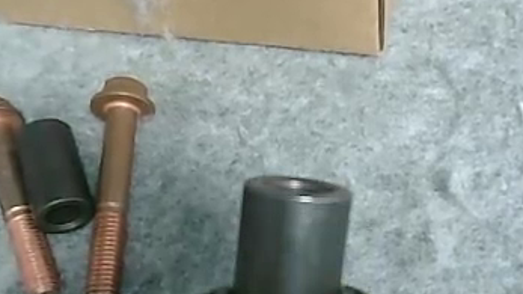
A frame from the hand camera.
**Question:** From the viewpoint of someone looking back toward the camera, is the loose sleeve located at (56, 172) right of the black sleeve located at (290, 269)? Return JSON.
**Answer:** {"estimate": "yes"}

**Question:** Suppose someone mistakenly exchanged the positions of the loose sleeve located at (56, 172) and the black sleeve located at (290, 269). Would the black sleeve located at (290, 269) end up on the left or right of the loose sleeve located at (56, 172) from this camera's view? Return JSON.
**Answer:** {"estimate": "left"}

**Question:** With focus locked on the black sleeve located at (290, 269), does the loose sleeve located at (56, 172) sit behind the focus or in front of the focus? Return JSON.
**Answer:** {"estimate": "behind the focus"}

